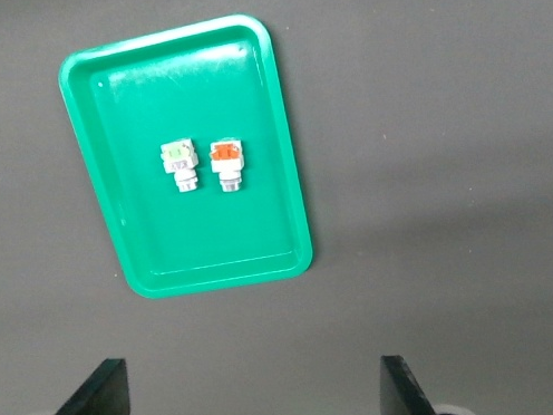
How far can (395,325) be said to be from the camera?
24.41 inches

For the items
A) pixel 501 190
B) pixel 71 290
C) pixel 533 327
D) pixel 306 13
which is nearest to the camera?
pixel 306 13

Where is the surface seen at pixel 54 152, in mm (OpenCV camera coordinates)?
(-302, -75, 590)

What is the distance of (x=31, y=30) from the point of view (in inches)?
21.51

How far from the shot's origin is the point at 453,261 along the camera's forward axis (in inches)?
23.00

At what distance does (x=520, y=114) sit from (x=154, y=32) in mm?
457

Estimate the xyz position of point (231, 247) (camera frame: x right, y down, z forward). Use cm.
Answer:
(-6.3, 5.6, 60.7)

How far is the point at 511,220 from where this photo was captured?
0.560 metres

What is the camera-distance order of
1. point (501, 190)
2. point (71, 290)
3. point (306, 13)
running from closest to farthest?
1. point (306, 13)
2. point (501, 190)
3. point (71, 290)

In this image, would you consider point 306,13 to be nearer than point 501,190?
Yes

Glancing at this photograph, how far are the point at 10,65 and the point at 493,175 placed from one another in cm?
63.4

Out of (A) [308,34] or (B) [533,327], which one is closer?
(A) [308,34]

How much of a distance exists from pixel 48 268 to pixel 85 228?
0.094 m

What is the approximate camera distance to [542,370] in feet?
2.037

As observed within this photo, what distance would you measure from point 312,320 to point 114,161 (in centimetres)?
35.7

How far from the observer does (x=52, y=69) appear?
1.832 feet

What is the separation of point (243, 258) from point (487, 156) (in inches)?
13.68

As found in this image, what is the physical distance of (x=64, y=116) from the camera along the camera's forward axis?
57.5 cm

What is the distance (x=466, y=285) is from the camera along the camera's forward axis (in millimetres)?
592

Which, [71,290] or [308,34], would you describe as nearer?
[308,34]

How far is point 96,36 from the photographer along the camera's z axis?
1.777ft

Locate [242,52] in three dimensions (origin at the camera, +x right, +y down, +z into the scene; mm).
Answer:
(-41, -187, 531)

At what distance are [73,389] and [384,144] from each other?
63.0 centimetres
